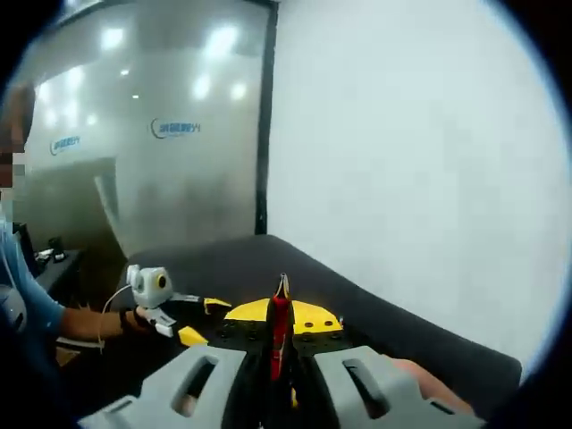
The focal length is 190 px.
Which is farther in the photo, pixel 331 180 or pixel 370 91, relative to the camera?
pixel 331 180

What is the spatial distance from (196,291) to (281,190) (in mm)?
546

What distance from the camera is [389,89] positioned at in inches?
13.80

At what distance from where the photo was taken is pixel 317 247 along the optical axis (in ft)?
2.17

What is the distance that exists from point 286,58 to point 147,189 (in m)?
0.89

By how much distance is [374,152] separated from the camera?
0.43 meters

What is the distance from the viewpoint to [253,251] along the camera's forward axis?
0.73 meters

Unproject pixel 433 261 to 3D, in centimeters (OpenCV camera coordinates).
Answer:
(33.5, 10.7, 31.6)

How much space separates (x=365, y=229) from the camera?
0.48 m

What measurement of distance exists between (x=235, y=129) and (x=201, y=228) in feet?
1.66

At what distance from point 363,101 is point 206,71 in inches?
29.20

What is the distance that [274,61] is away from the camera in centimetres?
77.0

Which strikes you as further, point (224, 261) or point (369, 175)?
point (224, 261)

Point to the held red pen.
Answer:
(279, 327)

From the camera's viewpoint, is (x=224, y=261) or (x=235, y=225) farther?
(x=235, y=225)

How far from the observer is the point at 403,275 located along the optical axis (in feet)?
1.27

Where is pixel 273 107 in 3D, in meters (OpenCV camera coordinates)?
(-0.056, -0.522, 0.827)

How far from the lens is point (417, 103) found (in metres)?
0.30
